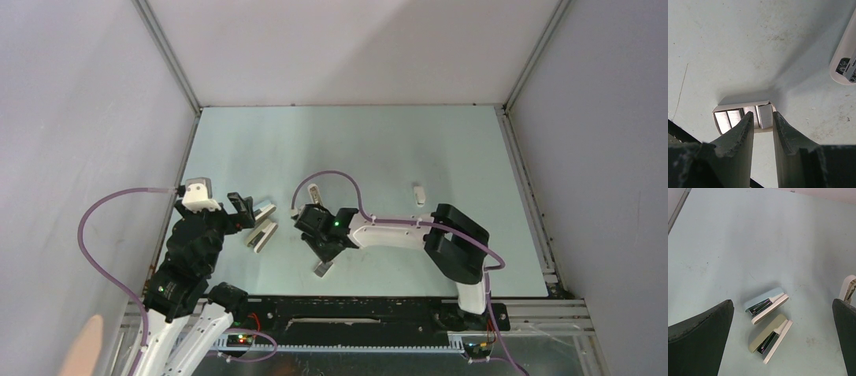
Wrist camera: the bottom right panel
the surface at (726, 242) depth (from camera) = 0.49 meters
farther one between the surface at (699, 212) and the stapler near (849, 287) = the surface at (699, 212)
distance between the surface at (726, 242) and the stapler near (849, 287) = 0.34 meters
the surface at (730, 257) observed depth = 0.47 meters
